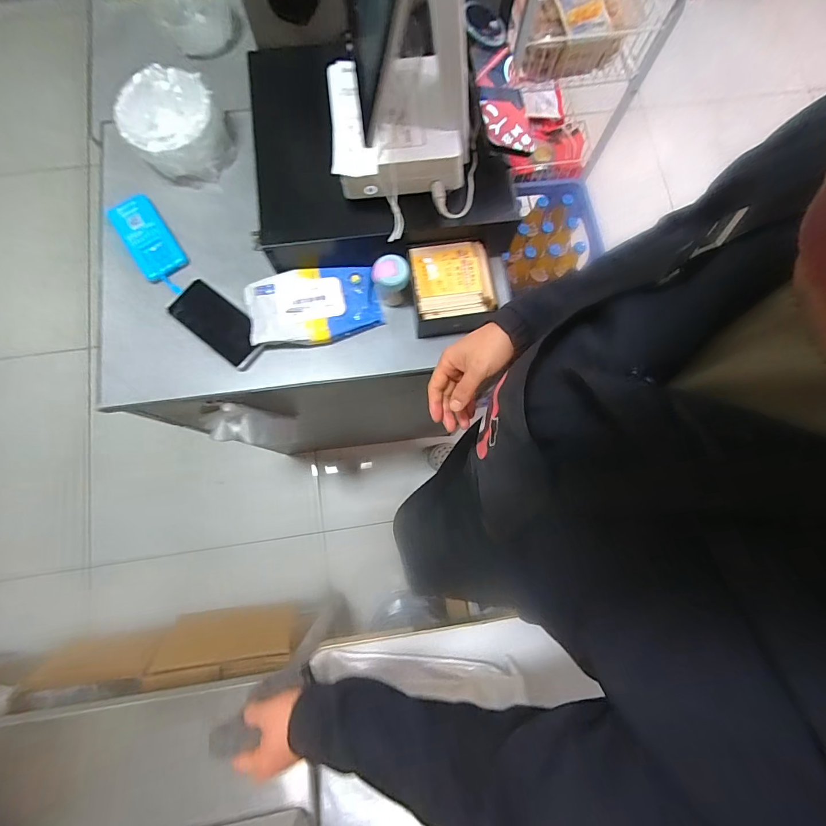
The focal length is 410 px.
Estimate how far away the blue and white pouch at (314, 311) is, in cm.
62.0
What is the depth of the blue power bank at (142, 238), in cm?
64.3
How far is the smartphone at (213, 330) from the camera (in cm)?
62.1
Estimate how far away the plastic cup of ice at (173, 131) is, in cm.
64.8
